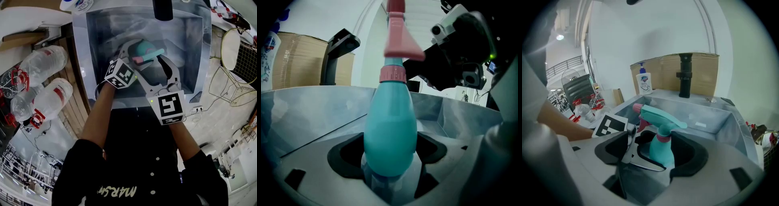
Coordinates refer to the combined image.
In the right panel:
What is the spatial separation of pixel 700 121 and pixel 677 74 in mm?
223

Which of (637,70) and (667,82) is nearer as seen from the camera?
(667,82)

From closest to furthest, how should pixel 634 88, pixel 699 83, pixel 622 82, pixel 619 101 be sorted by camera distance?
pixel 699 83, pixel 634 88, pixel 622 82, pixel 619 101

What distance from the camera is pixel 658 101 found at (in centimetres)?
29.6

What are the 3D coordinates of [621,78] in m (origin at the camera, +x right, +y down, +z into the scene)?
(-0.331, -0.286, 0.668)

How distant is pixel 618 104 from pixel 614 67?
58.6 cm

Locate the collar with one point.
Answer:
(662, 138)

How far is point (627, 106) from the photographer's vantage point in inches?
10.40

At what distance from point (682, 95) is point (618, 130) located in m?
0.27

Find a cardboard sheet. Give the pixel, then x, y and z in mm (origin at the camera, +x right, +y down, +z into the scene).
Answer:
[662, 74], at (85, -174, 363)

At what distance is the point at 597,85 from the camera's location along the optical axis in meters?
1.54

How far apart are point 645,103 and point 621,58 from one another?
56.3 cm

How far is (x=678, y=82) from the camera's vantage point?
12.70 inches

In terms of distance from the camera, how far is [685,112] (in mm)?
235

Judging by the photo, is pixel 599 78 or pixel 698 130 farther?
pixel 599 78

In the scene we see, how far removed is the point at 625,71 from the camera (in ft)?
1.89

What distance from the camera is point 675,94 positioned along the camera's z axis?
0.29m

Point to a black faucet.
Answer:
(684, 80)

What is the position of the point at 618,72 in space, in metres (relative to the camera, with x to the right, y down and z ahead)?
(-0.375, -0.364, 0.653)

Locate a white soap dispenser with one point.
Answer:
(644, 83)

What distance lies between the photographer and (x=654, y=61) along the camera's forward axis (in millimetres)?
352
